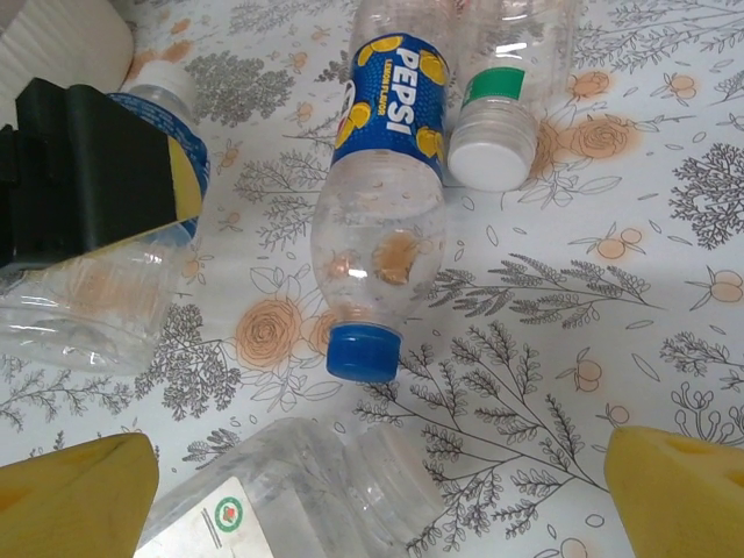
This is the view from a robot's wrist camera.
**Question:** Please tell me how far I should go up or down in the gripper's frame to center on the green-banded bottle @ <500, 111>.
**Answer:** Go 0.054 m up.

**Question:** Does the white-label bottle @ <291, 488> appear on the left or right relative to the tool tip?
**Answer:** Left, as far as I can tell.

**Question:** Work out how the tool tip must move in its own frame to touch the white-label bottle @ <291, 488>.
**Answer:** Go 0.032 m left, 0.071 m down and 0.051 m forward.

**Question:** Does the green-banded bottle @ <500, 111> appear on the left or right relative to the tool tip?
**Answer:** Right, as far as I can tell.

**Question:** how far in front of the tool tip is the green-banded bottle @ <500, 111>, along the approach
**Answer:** 0.151 m more.

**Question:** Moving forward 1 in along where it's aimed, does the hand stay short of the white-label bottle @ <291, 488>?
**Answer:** yep

